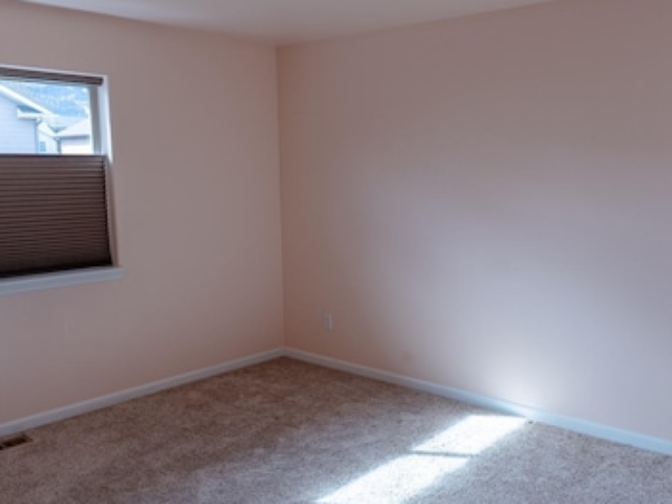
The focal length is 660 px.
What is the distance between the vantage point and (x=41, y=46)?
379 centimetres

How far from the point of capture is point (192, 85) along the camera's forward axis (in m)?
4.49

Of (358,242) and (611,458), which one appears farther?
(358,242)

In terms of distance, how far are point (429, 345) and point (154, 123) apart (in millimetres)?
2269

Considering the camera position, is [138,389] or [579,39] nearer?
[579,39]

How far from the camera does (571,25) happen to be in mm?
3396

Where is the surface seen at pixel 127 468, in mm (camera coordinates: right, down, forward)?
(-1027, 1076, 3343)

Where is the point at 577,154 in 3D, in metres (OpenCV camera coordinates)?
(1.29, -0.52, 3.45)

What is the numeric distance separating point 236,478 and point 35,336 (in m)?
1.54

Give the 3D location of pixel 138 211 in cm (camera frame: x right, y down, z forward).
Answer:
(-123, -25, 429)

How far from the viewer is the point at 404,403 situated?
4.12m

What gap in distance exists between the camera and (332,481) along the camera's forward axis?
10.2ft

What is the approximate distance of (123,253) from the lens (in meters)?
4.25

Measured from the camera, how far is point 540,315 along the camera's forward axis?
3695 millimetres

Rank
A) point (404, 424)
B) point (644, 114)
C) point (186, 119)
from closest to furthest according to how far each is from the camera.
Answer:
point (644, 114) → point (404, 424) → point (186, 119)

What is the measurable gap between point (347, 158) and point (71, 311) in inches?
79.2

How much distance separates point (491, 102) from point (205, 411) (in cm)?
251

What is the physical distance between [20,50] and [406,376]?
2.99 metres

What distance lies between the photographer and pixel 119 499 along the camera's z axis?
3.04 meters

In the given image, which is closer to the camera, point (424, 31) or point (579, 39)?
point (579, 39)

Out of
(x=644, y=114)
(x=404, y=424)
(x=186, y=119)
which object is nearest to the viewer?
(x=644, y=114)

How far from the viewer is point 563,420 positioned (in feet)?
11.9

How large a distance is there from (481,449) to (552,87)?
6.46 feet
